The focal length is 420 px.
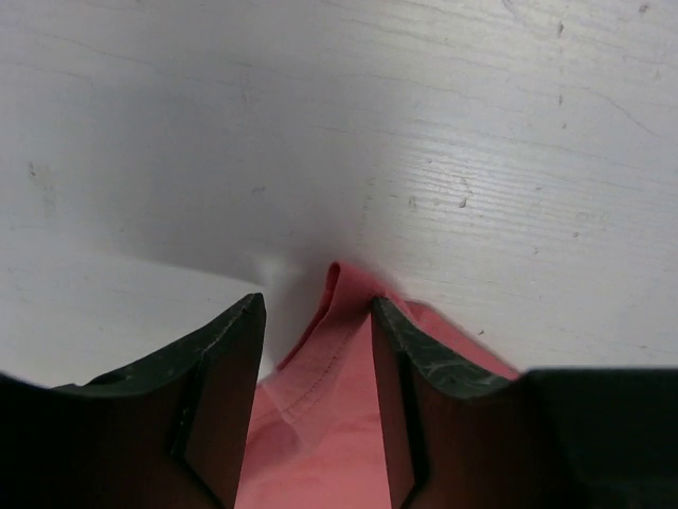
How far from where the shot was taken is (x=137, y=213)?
143 mm

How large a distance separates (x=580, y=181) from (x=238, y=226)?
0.374 ft

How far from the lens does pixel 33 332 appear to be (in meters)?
0.178

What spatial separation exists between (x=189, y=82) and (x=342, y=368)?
115 mm

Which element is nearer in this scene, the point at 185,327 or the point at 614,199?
the point at 614,199

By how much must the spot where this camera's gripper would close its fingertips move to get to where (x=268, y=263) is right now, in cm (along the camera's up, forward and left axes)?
(1.5, 0.5, 1.8)

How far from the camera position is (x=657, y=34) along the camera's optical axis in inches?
4.29

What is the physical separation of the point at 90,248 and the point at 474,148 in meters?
0.138

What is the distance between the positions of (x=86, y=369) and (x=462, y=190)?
0.182m

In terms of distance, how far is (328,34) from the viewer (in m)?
0.110

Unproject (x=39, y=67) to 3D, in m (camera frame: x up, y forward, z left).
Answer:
(0.054, 0.116, 0.082)

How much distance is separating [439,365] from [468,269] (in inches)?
3.07

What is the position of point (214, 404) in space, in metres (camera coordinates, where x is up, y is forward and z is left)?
(-0.032, 0.092, 0.026)

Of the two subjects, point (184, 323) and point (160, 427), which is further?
point (184, 323)

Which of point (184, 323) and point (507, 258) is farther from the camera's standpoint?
point (184, 323)

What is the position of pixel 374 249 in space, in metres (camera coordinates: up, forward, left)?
(0.003, 0.150, -0.016)

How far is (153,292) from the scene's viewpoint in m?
0.163

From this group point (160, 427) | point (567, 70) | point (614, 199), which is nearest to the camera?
point (160, 427)

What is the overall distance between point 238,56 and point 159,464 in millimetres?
101

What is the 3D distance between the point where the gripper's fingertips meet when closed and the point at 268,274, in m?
0.023

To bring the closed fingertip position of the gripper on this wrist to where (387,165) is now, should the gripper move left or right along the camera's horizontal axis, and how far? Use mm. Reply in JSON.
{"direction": "right", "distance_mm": 23}

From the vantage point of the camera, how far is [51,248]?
0.500ft

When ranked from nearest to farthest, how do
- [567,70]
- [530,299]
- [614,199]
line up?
1. [567,70]
2. [614,199]
3. [530,299]

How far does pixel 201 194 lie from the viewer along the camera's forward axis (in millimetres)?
138

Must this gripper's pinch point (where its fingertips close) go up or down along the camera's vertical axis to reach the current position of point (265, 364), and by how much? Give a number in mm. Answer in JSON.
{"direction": "down", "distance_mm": 31}

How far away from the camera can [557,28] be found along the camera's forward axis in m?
0.108

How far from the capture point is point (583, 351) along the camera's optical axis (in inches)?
7.00
